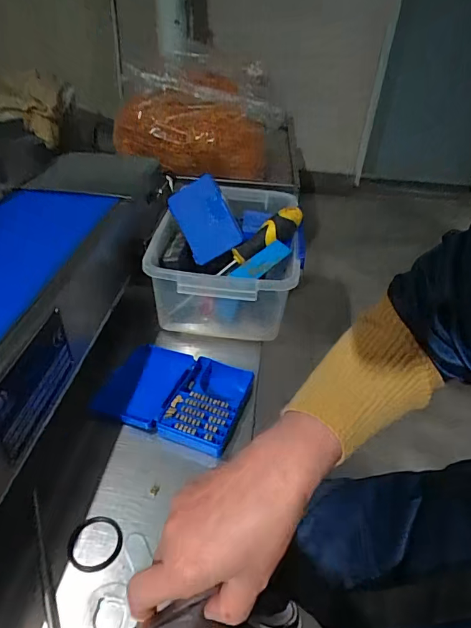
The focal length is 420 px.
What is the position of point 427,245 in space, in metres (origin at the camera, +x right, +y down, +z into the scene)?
(0.926, -0.329, 2.036)

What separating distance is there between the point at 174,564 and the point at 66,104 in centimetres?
173.4

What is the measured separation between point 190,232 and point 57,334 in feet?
0.850

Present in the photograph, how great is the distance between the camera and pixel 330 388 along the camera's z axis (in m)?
0.316

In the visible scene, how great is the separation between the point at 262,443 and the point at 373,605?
0.228 meters

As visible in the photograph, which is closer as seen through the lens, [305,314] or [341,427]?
[341,427]

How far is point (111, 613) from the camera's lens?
0.979 feet

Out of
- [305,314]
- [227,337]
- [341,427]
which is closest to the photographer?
[341,427]

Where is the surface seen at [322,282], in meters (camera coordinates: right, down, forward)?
(0.374, -0.135, 1.818)

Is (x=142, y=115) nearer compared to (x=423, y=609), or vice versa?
(x=423, y=609)

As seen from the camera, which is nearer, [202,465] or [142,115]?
[202,465]

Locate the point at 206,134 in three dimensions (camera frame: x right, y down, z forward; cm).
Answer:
(-8.0, -49.5, 116.6)

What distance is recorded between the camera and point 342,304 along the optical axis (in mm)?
1881

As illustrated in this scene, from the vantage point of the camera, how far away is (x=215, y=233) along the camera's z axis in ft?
1.823

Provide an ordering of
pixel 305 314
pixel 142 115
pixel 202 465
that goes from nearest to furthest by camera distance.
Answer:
pixel 202 465 → pixel 142 115 → pixel 305 314

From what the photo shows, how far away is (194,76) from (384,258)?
1.134m

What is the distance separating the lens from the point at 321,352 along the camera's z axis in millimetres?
1466

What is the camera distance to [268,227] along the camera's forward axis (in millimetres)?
528

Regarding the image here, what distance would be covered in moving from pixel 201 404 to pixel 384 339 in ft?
0.624

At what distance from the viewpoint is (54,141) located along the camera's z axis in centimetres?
144.2

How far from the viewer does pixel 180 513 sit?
0.895ft

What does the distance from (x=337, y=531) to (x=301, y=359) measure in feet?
3.172

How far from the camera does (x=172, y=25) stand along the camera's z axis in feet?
4.398
